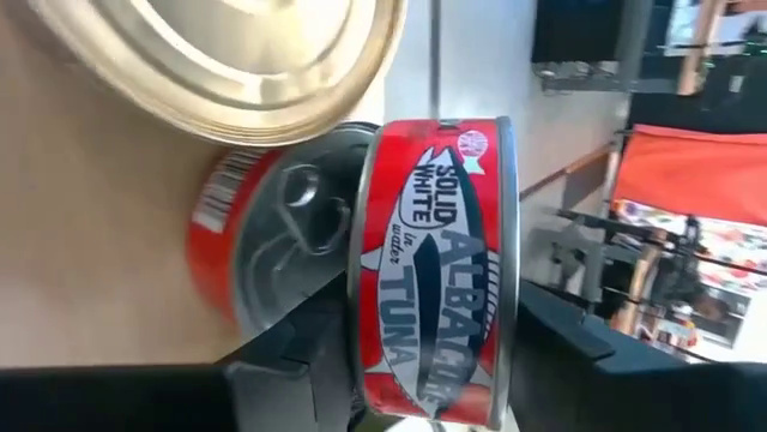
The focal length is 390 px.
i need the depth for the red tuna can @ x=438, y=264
roughly 7.9cm

